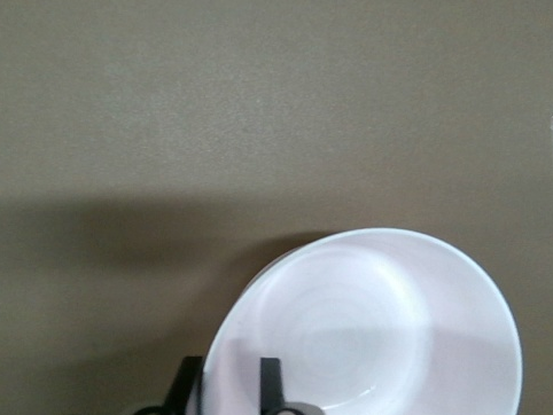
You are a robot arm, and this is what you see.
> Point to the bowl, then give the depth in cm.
(383,338), 18.4 cm
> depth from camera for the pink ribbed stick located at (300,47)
No pink ribbed stick in view
